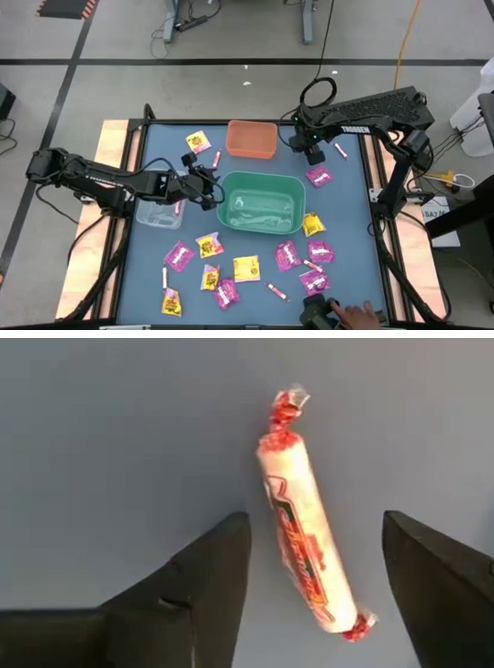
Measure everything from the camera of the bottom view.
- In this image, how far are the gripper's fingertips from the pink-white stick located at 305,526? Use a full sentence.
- Distance from the claw tips to the pink-white stick located at 305,526 is estimated at 0.013 meters.
